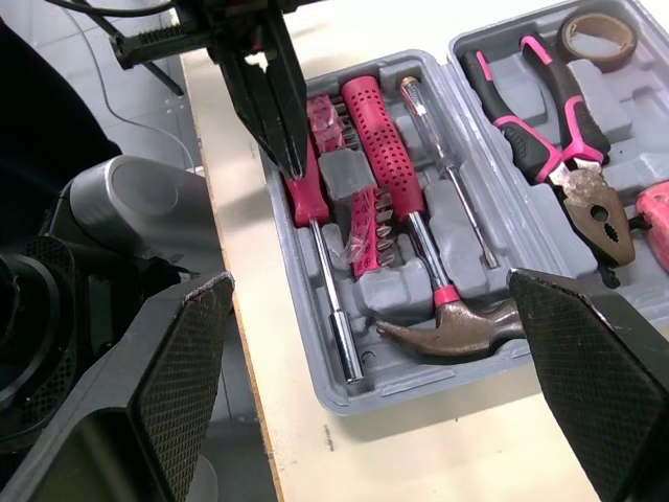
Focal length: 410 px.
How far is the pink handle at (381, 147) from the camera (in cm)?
23.9
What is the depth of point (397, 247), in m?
0.221
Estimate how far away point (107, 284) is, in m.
0.284
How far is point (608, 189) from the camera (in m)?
0.207
